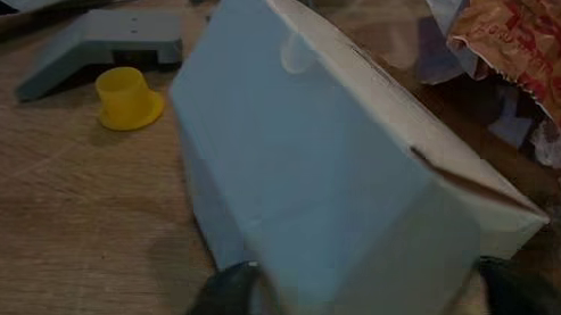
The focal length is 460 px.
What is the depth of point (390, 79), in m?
0.16
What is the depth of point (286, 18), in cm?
11.9
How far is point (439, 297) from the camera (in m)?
0.12
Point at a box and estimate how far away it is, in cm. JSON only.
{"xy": [326, 179], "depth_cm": 10.1}
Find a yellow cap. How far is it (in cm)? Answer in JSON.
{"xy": [131, 106], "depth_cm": 19.8}
